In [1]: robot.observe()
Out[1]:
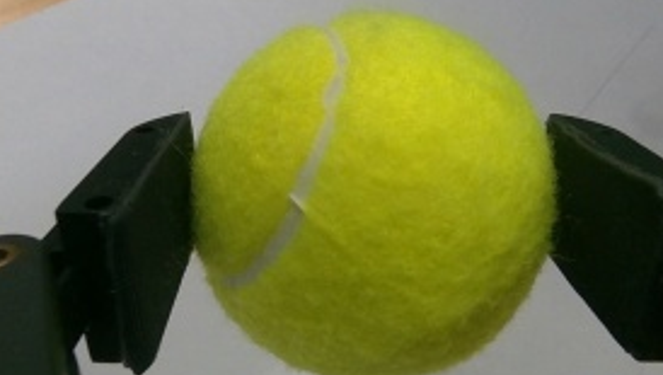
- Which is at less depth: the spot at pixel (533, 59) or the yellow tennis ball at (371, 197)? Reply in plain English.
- Of the spot at pixel (533, 59) and the yellow tennis ball at (371, 197), the lower depth value goes to the yellow tennis ball at (371, 197).
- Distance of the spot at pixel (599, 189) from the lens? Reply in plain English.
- From the lens, the spot at pixel (599, 189) is about 9.1cm away.
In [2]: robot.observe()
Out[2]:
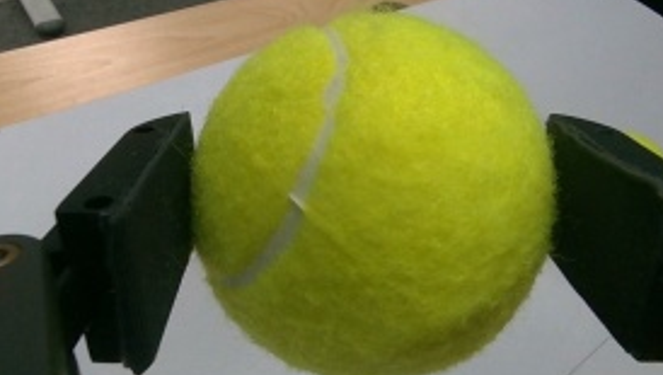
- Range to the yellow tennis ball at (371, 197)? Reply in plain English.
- Looking through the camera, the yellow tennis ball at (371, 197) is about 7.9cm away.
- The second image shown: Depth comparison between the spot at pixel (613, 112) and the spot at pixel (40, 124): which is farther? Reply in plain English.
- Given the spot at pixel (613, 112) and the spot at pixel (40, 124), the farther one from the lens is the spot at pixel (613, 112).
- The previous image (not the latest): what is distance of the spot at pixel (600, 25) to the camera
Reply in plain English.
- The range from the camera to the spot at pixel (600, 25) is 42.2cm.
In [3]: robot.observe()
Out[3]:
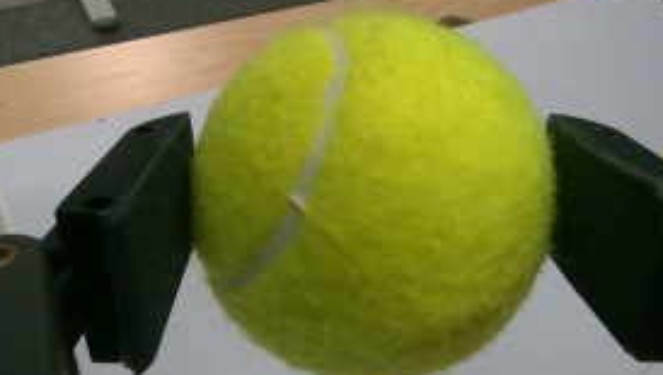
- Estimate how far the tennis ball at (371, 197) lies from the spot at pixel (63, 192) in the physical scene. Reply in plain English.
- The distance of the spot at pixel (63, 192) from the tennis ball at (371, 197) is about 28.2cm.
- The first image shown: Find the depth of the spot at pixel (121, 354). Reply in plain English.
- From where the picture was taken, the spot at pixel (121, 354) is about 8.1cm away.
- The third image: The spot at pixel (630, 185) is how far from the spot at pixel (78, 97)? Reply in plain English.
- Between the spot at pixel (78, 97) and the spot at pixel (630, 185), the distance is 39.1cm.
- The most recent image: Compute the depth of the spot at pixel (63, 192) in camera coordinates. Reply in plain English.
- Judging by eye, the spot at pixel (63, 192) is 30.9cm from the camera.
